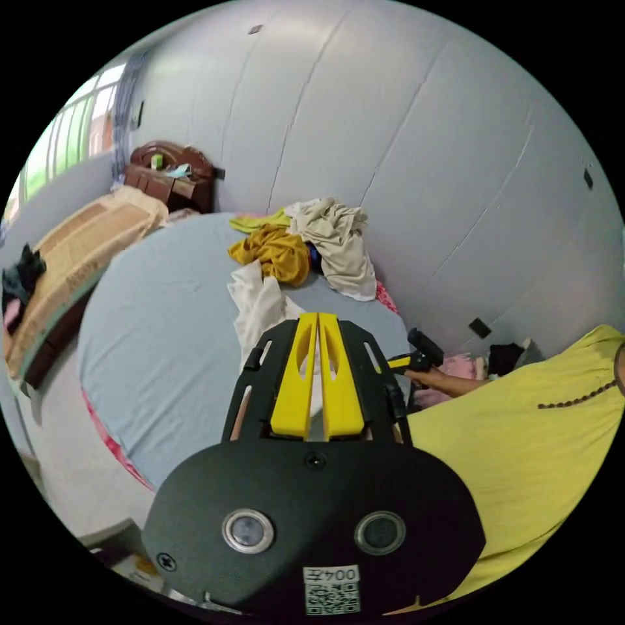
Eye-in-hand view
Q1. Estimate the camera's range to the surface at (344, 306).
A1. Roughly 101.4 centimeters

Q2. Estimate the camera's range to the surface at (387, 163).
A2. Roughly 84.6 centimeters

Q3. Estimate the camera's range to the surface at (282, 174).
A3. Roughly 114.4 centimeters

